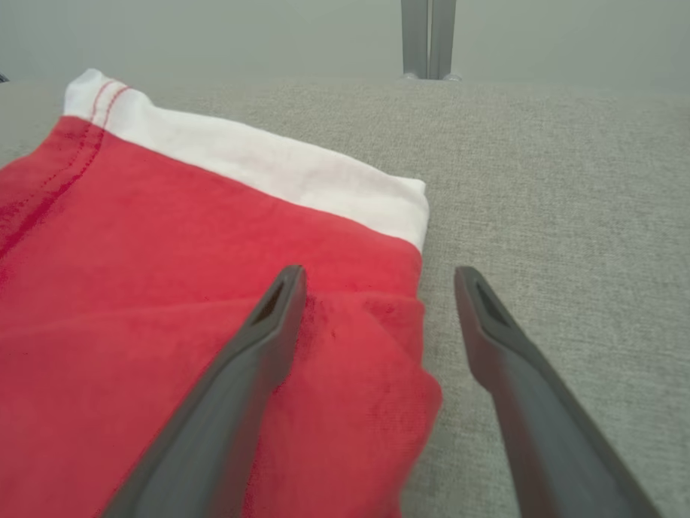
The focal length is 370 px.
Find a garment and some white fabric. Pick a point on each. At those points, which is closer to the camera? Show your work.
Garment: pixel (76, 297), depth ≈ 11.0 cm
White fabric: pixel (300, 172), depth ≈ 13.9 cm
Comparison: 11.0 < 13.9
Closer: garment
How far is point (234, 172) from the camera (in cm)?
13.8
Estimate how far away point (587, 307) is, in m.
0.14
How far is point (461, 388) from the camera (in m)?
0.13
